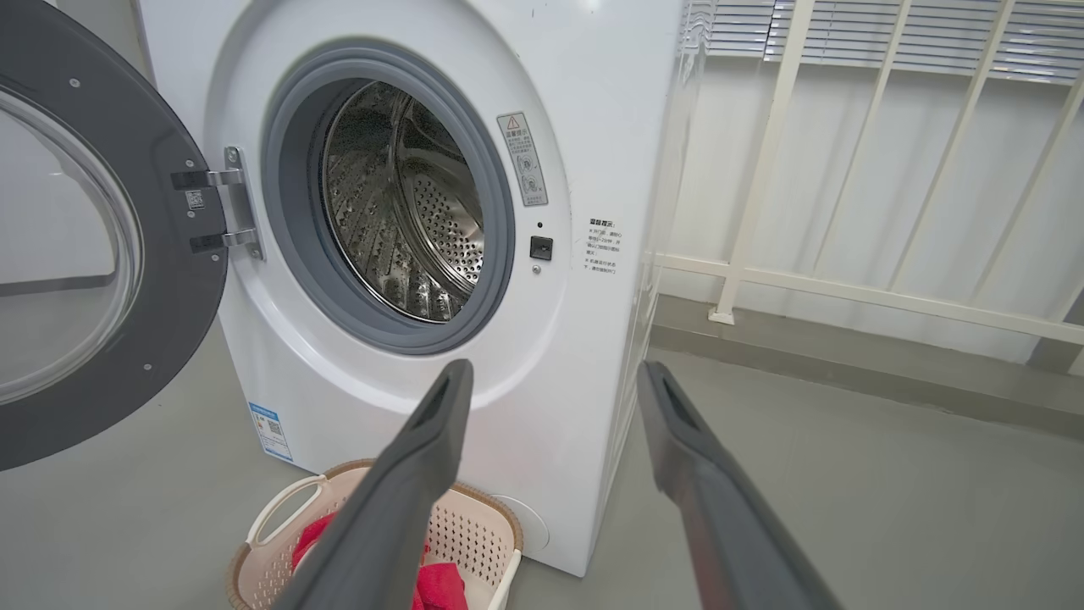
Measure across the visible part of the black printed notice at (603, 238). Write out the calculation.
Physical size ≈ 4.6 cm
Edge pixels: (598, 272), (607, 220)
Apparent size = √((607 − 598)² + (272 − 220)²) = 53 px
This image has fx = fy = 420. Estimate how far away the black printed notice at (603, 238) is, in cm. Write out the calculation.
Depth = focal length × physical size ÷ apparent size = 420 × 4.6 ÷ 53 = 36.5 cm
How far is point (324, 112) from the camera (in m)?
0.479
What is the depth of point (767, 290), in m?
1.225
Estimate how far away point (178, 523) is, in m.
0.599
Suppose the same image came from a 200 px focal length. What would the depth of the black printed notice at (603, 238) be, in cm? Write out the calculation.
Depth = focal length × physical size ÷ apparent size = 200 × 4.6 ÷ 53 = 17.4 cm
